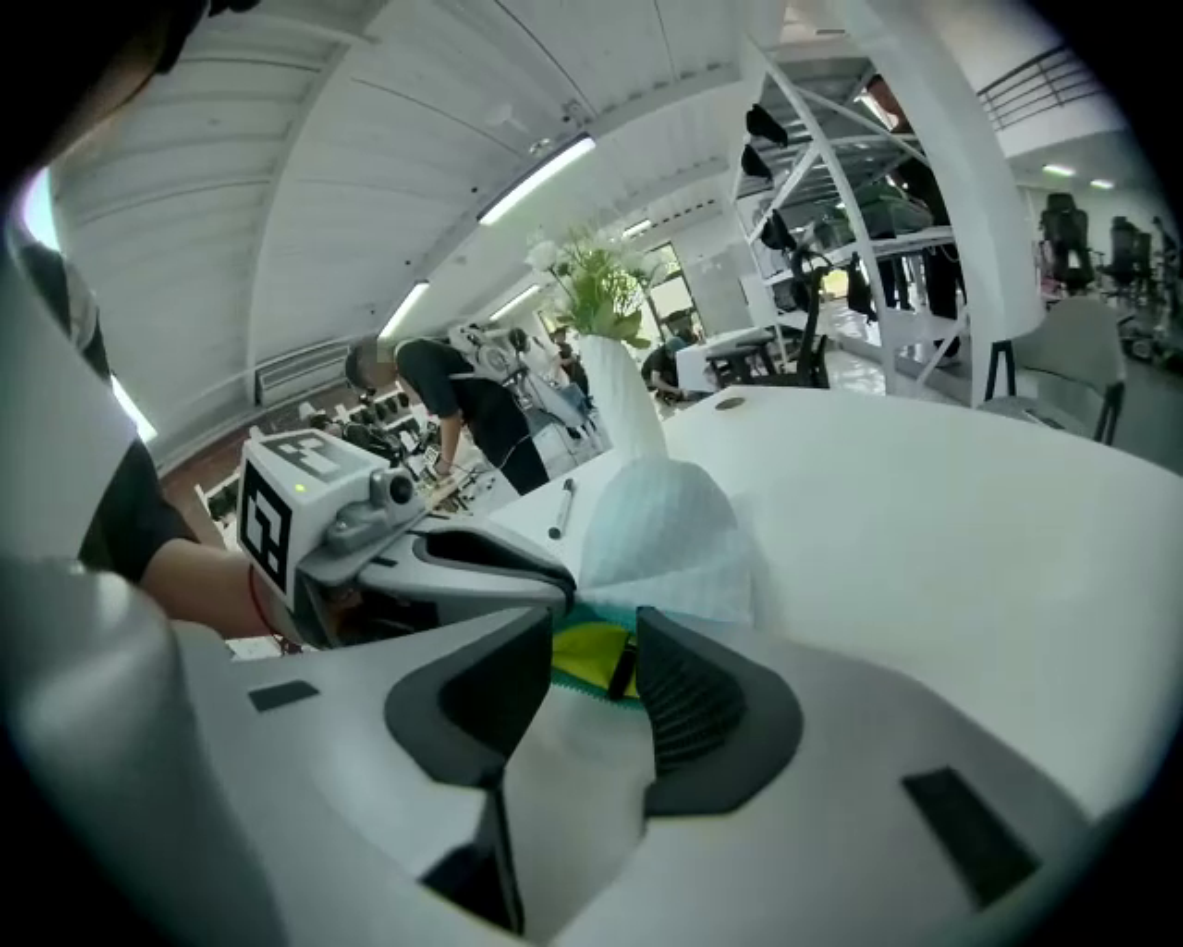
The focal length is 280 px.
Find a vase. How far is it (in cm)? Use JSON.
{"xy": [625, 405], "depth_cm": 33.2}
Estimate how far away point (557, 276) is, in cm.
29.4
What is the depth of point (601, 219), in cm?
327.4
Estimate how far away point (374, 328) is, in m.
3.162
